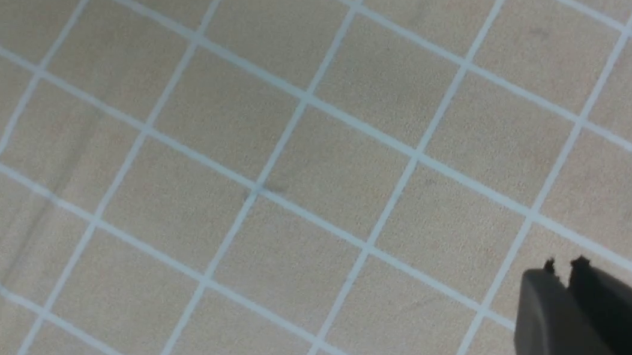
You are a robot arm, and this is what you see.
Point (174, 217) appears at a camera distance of 21.5cm.
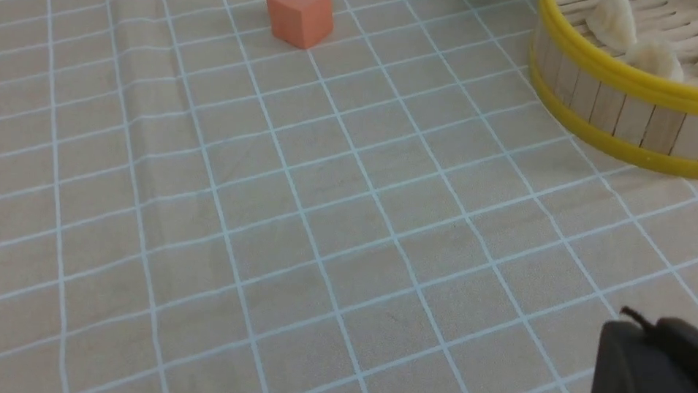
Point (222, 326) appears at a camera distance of 36.0cm.
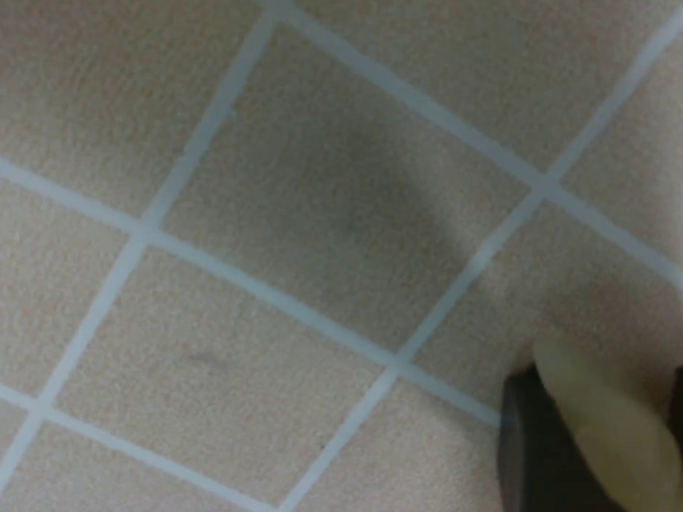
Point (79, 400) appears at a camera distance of 11.5cm.
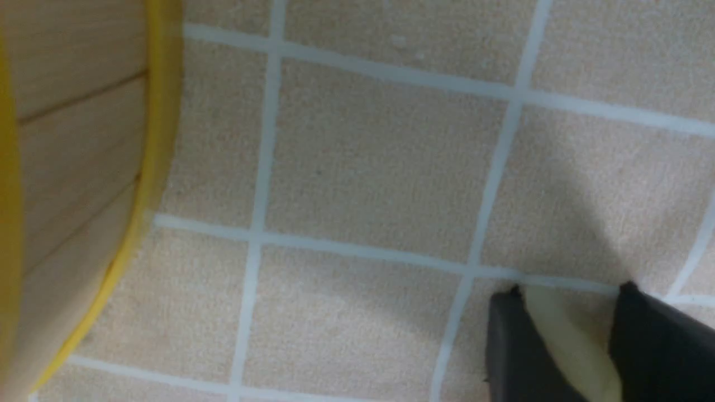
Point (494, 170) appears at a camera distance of 10.3cm.
